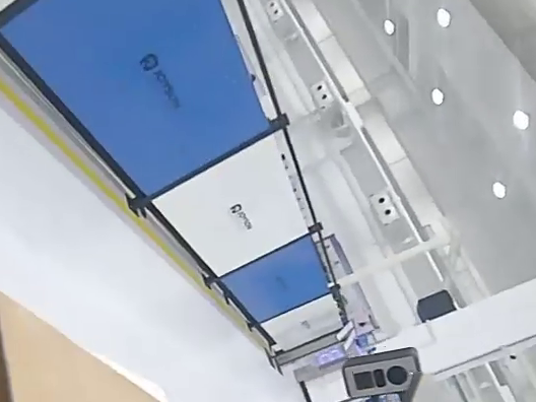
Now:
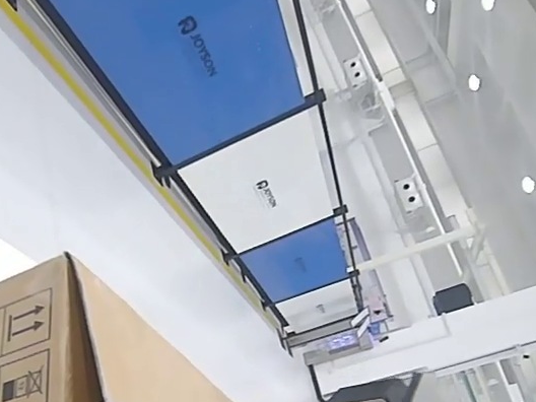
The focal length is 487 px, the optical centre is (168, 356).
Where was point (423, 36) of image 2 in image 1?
[384, 55]
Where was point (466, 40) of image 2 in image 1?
[426, 56]
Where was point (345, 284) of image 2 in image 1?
[328, 299]
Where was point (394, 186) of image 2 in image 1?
[369, 200]
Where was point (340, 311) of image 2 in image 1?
[325, 326]
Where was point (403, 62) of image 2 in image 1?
[367, 82]
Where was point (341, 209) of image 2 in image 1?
[316, 227]
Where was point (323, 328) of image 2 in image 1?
[310, 344]
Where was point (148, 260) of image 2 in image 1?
[128, 289]
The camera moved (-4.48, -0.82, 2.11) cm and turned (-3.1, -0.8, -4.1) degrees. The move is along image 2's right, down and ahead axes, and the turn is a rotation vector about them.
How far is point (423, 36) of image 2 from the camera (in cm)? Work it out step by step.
Same point in image 1: (384, 55)
Lens distortion: too large to triangulate
Estimated depth ≈ 828.1 cm
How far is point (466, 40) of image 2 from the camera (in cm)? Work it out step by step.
Same point in image 1: (426, 56)
Lens distortion: too large to triangulate
Estimated depth ≈ 814.7 cm
